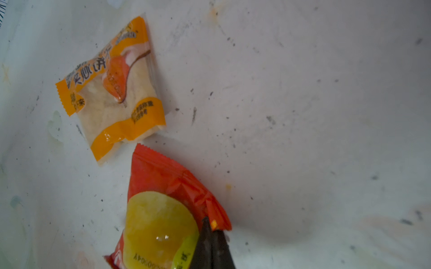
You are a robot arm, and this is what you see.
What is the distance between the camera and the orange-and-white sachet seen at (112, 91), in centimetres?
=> 10.8cm
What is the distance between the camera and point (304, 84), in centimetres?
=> 7.8cm
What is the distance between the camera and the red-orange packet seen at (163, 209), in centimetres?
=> 9.3cm
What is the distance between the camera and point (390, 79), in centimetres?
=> 6.6cm
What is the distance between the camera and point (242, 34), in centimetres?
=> 8.7cm
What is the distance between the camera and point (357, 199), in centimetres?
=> 7.4cm
